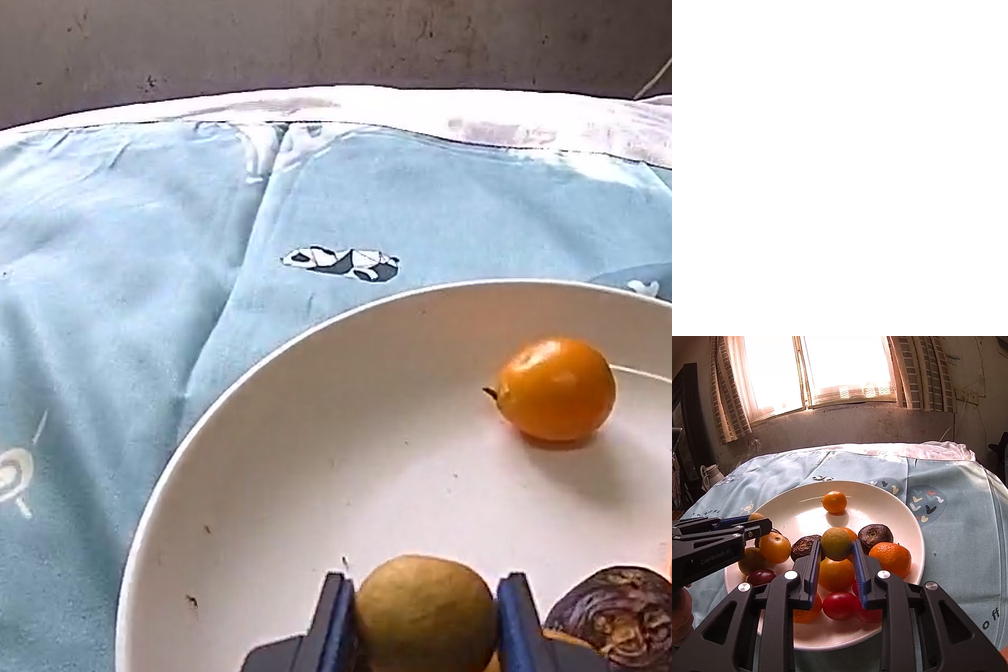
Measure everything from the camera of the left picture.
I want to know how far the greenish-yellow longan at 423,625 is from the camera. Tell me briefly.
Roughly 109 mm from the viewpoint.
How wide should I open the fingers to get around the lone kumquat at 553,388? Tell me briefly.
I'd put it at 38 mm.
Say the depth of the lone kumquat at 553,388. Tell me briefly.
Approximately 209 mm.
